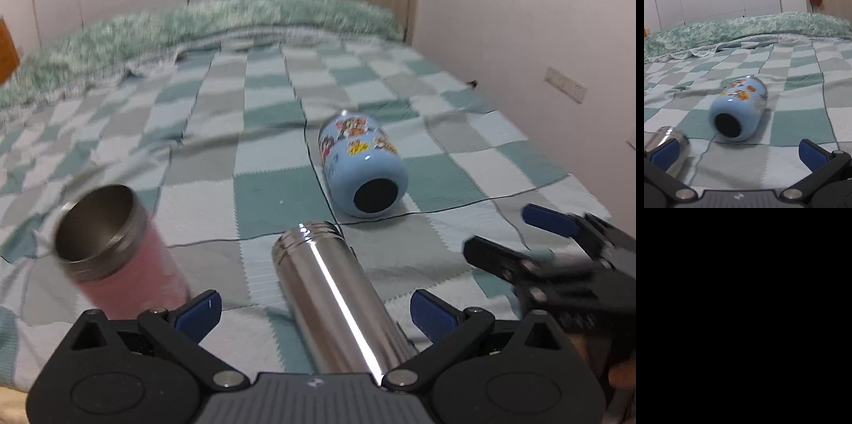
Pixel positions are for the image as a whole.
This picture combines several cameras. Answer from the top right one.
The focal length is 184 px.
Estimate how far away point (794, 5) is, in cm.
186.0
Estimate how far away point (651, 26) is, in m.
2.233
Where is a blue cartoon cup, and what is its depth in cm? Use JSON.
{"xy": [739, 108], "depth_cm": 26.2}
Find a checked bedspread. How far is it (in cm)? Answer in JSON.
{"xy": [850, 96], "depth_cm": 32.8}
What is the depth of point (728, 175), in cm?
21.3
